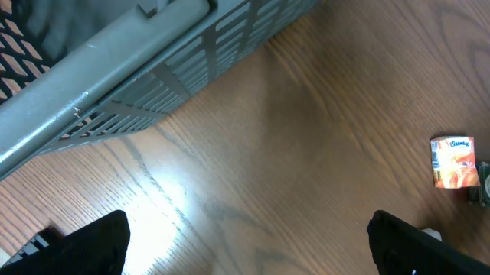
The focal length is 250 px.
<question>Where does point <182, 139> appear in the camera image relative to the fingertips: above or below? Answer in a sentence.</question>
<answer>Point <182, 139> appears above the fingertips in the camera image.</answer>
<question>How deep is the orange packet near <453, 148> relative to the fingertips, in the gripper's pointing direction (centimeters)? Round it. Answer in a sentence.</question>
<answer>Along the tool axis, the orange packet near <453, 148> sits beyond the tool tip by 24 cm.</answer>
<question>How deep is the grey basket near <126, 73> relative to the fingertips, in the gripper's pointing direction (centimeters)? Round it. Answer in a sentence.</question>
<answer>Along the tool axis, the grey basket near <126, 73> sits beyond the tool tip by 5 cm.</answer>
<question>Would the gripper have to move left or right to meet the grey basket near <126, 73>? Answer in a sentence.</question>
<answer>From the hand's current position, the grey basket near <126, 73> is to the left.</answer>
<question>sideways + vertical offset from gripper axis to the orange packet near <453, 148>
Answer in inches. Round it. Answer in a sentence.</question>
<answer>Aligning the claw with the orange packet near <453, 148> in the end effector's frame takes 12 in to the right and 4 in down.</answer>
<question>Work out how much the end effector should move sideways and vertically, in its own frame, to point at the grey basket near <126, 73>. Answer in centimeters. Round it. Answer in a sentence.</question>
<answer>In the gripper's own frame, pointing the fingers straight at the grey basket near <126, 73> calls for a shift of 6 cm to the left and 5 cm up.</answer>
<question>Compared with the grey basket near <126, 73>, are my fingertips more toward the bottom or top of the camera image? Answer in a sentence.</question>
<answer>The fingertips are closer to the bottom edge than the grey basket near <126, 73>.</answer>
